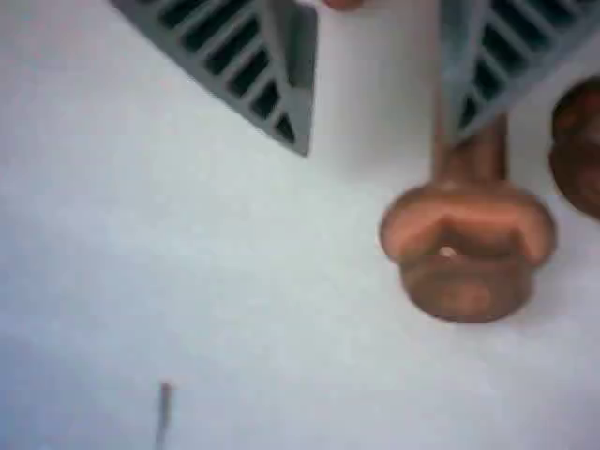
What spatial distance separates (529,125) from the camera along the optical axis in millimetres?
128

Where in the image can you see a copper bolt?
[464, 239]

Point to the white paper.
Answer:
(188,282)

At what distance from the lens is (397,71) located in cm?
11.9
